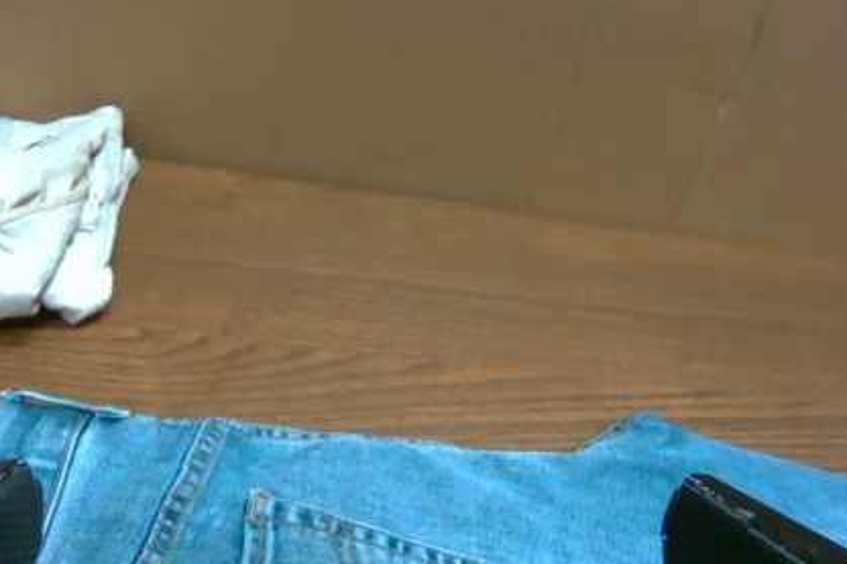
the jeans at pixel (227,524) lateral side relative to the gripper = left
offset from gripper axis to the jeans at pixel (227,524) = left: 5.4 cm, down: 14.1 cm
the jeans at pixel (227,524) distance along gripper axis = 12.4 cm
